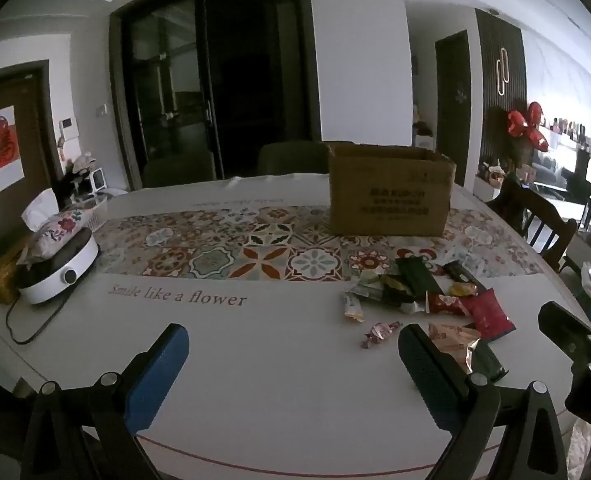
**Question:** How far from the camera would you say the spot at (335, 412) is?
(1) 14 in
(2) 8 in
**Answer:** (2)

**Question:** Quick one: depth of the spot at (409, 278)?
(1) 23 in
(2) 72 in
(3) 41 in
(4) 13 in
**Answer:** (4)

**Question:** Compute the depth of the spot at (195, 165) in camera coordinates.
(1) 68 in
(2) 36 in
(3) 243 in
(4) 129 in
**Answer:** (2)

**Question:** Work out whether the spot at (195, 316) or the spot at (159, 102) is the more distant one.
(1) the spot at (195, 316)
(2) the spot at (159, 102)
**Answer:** (2)

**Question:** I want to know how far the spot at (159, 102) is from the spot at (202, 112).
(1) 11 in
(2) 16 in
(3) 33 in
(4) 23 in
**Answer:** (2)

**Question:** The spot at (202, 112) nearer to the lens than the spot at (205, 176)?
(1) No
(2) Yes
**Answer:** (1)

